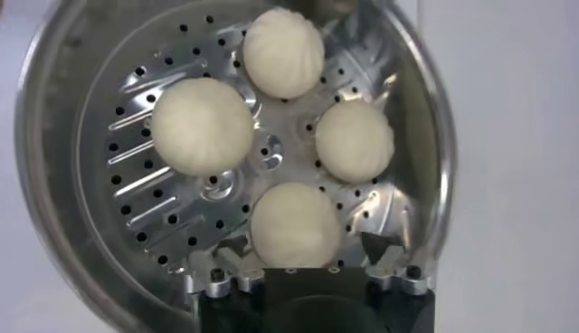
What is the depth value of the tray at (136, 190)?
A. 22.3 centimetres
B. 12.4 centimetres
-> A
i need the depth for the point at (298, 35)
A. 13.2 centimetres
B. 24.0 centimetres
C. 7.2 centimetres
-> B
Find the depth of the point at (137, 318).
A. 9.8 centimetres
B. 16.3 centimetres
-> B
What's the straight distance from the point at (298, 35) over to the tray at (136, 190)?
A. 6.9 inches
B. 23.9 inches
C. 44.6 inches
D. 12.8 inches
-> A
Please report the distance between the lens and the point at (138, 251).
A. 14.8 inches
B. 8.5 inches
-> B
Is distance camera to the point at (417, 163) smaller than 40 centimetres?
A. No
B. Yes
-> B
